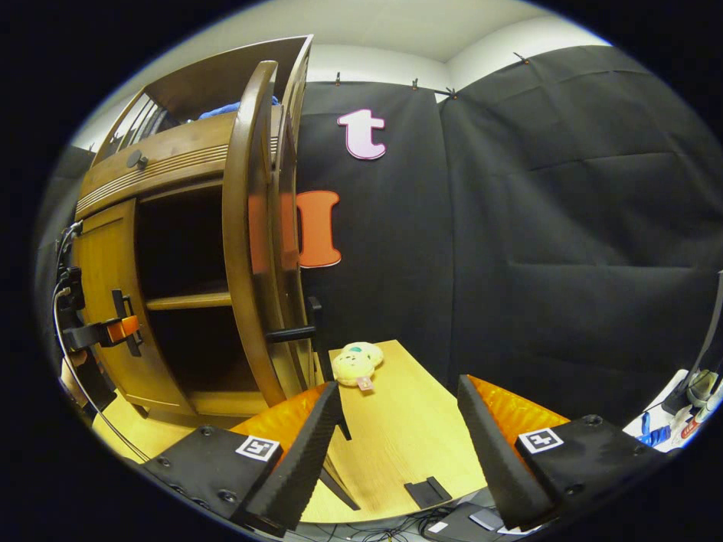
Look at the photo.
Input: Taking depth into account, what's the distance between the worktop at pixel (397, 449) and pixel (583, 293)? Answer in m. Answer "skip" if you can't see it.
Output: around 0.684 m
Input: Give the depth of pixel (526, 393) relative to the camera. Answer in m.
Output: around 0.651 m
